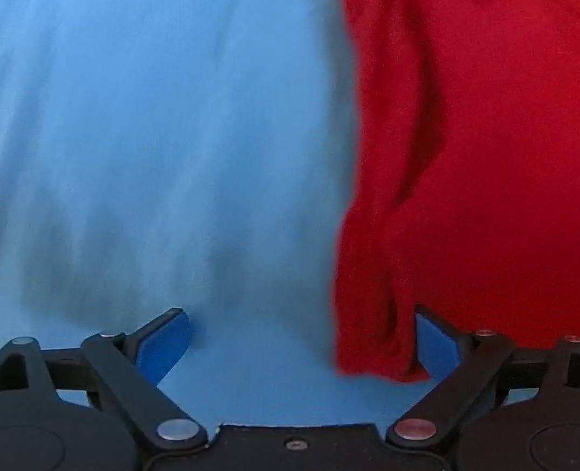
What's the camera-distance offset of the spot at pixel (38, 3) beyond the spot at pixel (111, 211) in metres? -> 0.031 metres
how far is it the spot at pixel (211, 96) to the spot at pixel (253, 258)
Use metres. -> 0.075 metres
Checking: how far is the spot at pixel (341, 42) from my camera right now in metres? -> 0.185 metres
What's the z-distance of the spot at pixel (211, 96) from the camera in metres? -> 0.167 metres
How far into the scene is the spot at pixel (423, 130), counting from the camera in metres? -> 0.164 metres
